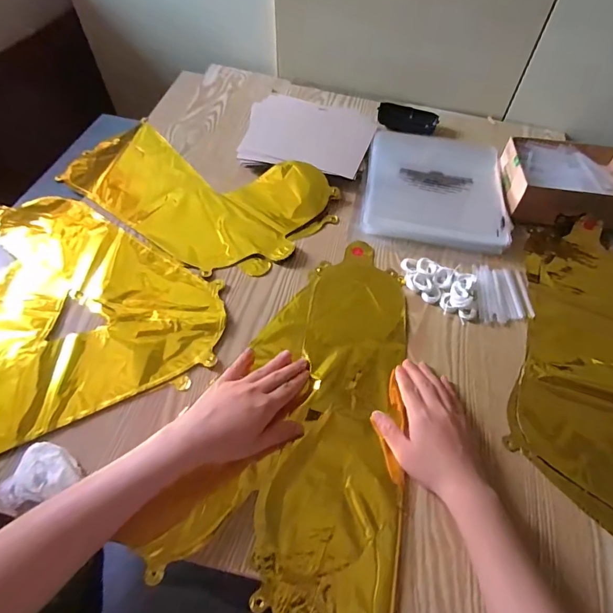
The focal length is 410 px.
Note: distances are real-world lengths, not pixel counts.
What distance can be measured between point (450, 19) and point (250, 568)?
2.922 ft

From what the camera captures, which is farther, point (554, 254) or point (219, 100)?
point (219, 100)

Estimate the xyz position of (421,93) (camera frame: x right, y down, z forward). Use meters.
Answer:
(0.244, -0.450, 0.829)

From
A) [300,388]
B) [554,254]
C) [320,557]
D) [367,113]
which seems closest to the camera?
[320,557]

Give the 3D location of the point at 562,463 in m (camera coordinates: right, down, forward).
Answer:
(0.274, 0.166, 0.430)

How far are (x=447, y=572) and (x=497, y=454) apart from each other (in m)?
0.125

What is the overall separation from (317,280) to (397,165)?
0.258 m

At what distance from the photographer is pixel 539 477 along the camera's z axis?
425 mm

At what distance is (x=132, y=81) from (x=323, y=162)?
73.5 centimetres

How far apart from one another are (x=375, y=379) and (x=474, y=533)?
175 millimetres

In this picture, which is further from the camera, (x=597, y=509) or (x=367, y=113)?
(x=367, y=113)

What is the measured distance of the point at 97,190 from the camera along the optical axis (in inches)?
26.10

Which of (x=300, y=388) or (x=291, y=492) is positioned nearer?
(x=291, y=492)

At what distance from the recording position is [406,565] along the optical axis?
38.2 centimetres

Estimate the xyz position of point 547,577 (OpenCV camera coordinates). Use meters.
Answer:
(0.225, 0.251, 0.382)

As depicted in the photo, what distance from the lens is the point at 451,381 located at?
479 millimetres

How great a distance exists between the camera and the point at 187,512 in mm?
417

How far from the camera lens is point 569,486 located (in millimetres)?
420

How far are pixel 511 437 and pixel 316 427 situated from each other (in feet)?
0.706

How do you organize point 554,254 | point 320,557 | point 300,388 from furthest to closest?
point 554,254
point 300,388
point 320,557

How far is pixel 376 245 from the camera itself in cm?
59.2

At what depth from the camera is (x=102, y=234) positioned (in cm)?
59.0

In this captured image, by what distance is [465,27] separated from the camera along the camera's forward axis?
714 mm
